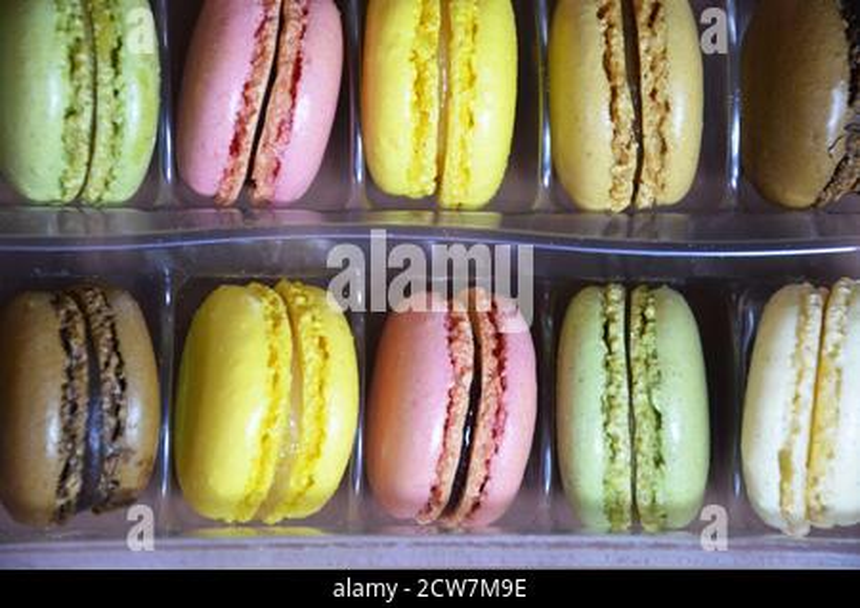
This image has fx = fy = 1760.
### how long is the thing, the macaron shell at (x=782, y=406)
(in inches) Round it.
2 in

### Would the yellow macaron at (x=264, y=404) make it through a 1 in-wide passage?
no

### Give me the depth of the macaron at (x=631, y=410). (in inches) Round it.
13 in

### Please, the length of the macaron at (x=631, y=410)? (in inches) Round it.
2 in

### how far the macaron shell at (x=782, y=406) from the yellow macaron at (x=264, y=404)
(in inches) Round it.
4 in

